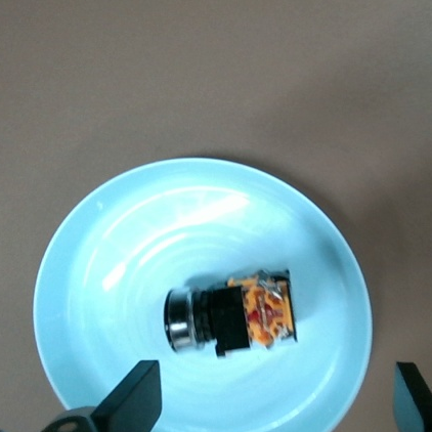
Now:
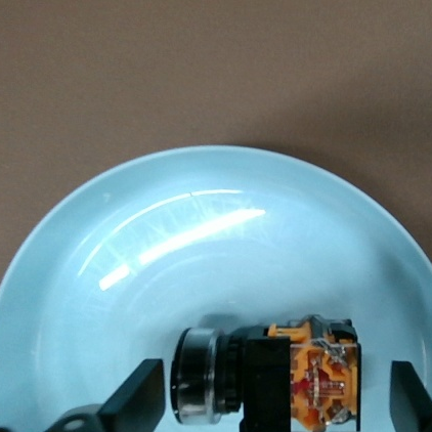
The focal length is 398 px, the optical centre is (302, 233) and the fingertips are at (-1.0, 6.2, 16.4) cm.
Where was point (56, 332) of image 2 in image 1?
[80, 306]
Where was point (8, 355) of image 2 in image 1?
[50, 327]
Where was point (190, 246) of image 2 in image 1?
[167, 231]
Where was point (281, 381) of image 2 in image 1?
[239, 314]
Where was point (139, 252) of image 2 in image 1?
[131, 240]
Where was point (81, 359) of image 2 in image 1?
[101, 324]
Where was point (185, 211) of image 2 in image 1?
[160, 207]
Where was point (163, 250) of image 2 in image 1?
[148, 237]
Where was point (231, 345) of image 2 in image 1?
[203, 296]
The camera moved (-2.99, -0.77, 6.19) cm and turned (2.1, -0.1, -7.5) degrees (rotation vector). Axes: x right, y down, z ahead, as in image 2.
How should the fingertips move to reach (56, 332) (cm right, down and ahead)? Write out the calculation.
Match in image 1: (80, 306)
Lens distortion: small
Corrected for the turn = (80, 306) rotated by (-2.1, 0.1, 7.5) degrees = (71, 291)
Disparity in y = 291 - 332 = -41 px
Pixels from centre = 291 - 233 = 58 px
Depth = (focal length * move down - pixels from centre * move ahead) / disparity = (398 * (-0.77) - 58 * 6.19) / (-41) = (-306.46 - 359.02) / (-41) = -665.48 / (-41) = 16.2 cm
Right of the camera = (x - centre x) * depth / focal length = (56 - 302) * 16.2 / 398 = -10.0 cm
Down from the camera = (y - centre y) * depth / focal length = (332 - 233) * 16.2 / 398 = 4.0 cm
Offset = (right, down, depth) - fingertips = (-10.0, 4.0, 16.2) - (-1.0, 6.2, 16.4) = (-9.0, -2.2, -0.2) cm
Would the fingertips close on that exact spot? no
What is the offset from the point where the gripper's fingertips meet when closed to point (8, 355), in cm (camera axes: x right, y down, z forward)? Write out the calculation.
Match in image 1: (50, 327)
Lens distortion: small
Corrected for the turn = (50, 327) rotated by (-2.1, 0.1, 7.5) degrees = (38, 308)
Disparity in y = 308 - 355 = -47 px
Pixels from centre = 308 - 233 = 75 px
Depth = (focal length * move down - pixels from centre * move ahead) / disparity = (398 * (-0.77) - 75 * 6.19) / (-47) = (-306.46 - 464.25) / (-47) = -770.71 / (-47) = 16.4 cm
Right of the camera = (x - centre x) * depth / focal length = (8 - 302) * 16.4 / 398 = -12.1 cm
Down from the camera = (y - centre y) * depth / focal length = (355 - 233) * 16.4 / 398 = 5.0 cm
Offset = (right, down, depth) - fingertips = (-12.1, 5.0, 16.4) - (-1.0, 6.2, 16.4) = (-11.1, -1.2, 0.0) cm
Would the fingertips close on that exact spot? no
